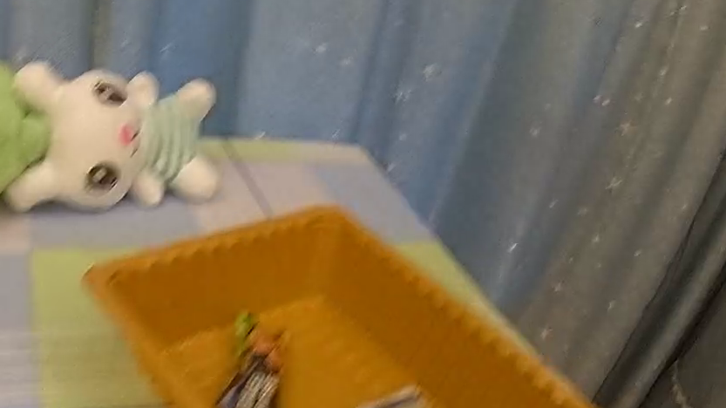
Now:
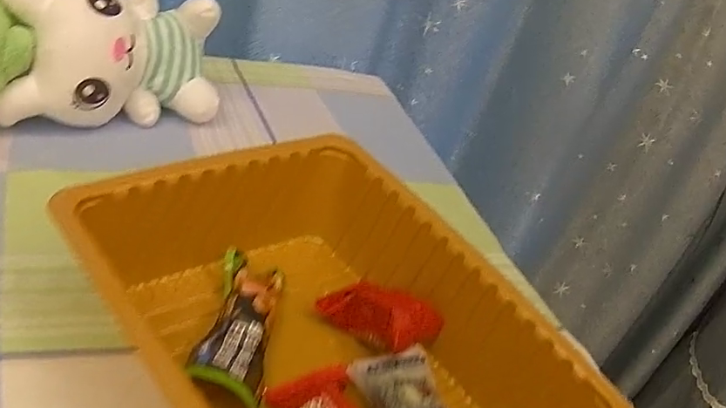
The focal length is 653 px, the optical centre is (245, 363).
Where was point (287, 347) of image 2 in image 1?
[298, 395]
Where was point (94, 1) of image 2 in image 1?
[101, 91]
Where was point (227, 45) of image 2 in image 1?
[219, 124]
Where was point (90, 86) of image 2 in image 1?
[100, 171]
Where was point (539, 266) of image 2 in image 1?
[522, 311]
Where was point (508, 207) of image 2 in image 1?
[488, 257]
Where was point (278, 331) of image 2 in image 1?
[290, 382]
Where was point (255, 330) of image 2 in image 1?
[270, 383]
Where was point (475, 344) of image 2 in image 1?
[465, 382]
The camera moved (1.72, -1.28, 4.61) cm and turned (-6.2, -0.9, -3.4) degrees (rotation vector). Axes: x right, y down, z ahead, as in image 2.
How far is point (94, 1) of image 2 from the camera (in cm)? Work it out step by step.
Match in image 1: (101, 91)
Lens distortion: too large to triangulate
Estimated depth: about 43.8 cm
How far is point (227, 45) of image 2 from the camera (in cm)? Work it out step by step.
Match in image 1: (219, 124)
Lens distortion: too large to triangulate
Estimated depth: about 71.5 cm
